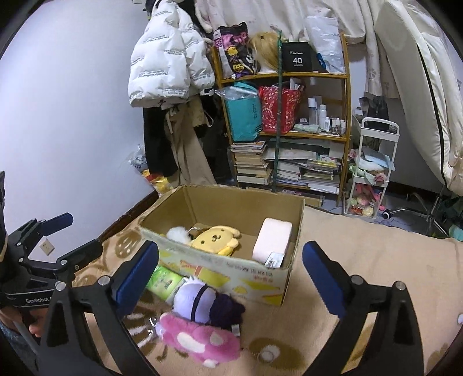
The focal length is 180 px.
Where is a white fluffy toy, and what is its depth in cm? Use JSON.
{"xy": [178, 233], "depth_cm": 32.3}
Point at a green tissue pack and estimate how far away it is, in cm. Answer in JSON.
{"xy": [163, 282], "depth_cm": 25.8}
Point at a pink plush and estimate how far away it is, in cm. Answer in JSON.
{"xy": [200, 338], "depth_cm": 16.0}
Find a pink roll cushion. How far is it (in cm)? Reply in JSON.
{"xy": [272, 239], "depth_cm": 27.7}
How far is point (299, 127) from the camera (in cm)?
87.2
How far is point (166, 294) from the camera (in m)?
0.24
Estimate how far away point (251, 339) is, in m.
0.19
